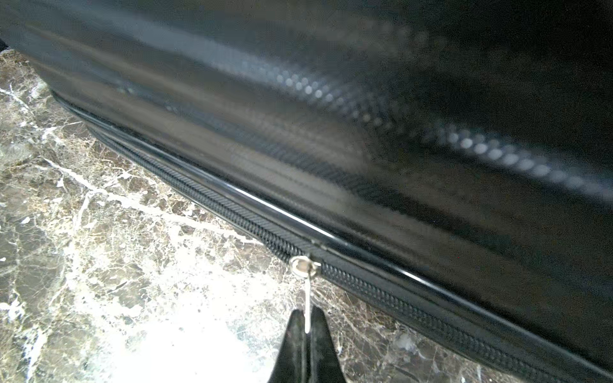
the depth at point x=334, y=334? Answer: From where the picture was taken, point x=334, y=334 is about 169 mm away.
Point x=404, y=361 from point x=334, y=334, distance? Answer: A string stretched from point x=404, y=361 to point x=334, y=334 would measure 54 mm.
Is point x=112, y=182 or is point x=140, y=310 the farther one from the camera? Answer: Between point x=140, y=310 and point x=112, y=182, the one that lies farther from the camera is point x=112, y=182.
